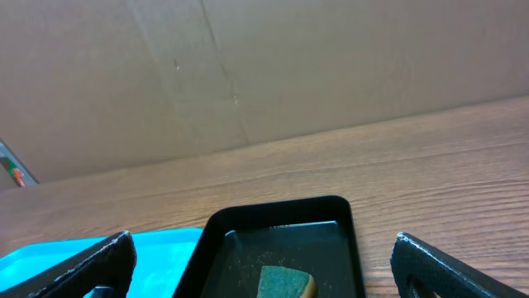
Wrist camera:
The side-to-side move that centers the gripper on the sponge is 2.2 cm right.
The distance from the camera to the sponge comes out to 25.9 cm.
